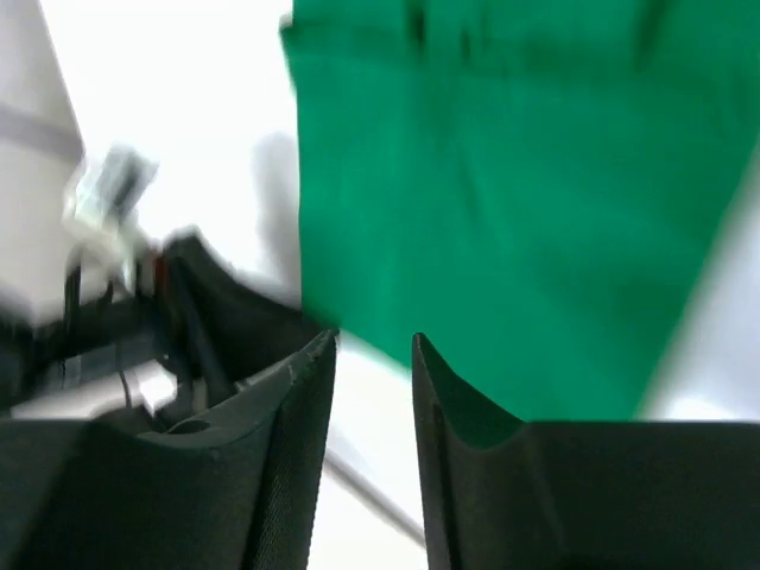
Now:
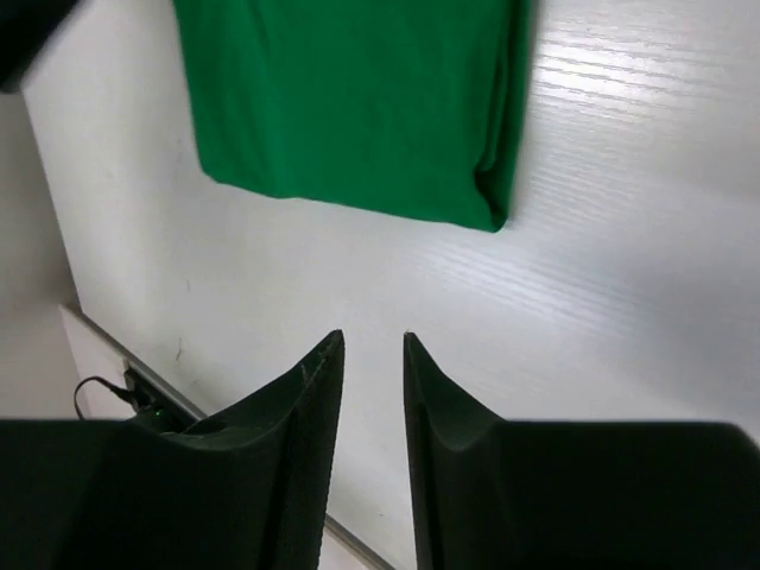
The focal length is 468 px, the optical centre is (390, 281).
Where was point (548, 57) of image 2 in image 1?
out of view
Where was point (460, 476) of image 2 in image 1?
on the gripper
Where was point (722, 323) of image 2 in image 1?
out of view
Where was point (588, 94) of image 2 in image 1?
out of view
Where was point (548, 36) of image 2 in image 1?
out of view
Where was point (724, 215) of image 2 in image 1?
out of view
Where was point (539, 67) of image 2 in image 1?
out of view
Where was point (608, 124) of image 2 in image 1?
out of view
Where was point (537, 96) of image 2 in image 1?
out of view
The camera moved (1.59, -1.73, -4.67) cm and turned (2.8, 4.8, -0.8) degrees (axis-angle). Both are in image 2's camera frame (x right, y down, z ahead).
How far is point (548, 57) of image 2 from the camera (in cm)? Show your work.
Match in image 1: out of view, so can't triangulate
Depth by eye ~ 18.9 cm
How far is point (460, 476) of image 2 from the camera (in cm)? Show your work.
Match in image 1: it moves with the camera, so can't triangulate
Depth by eye ~ 4.7 cm
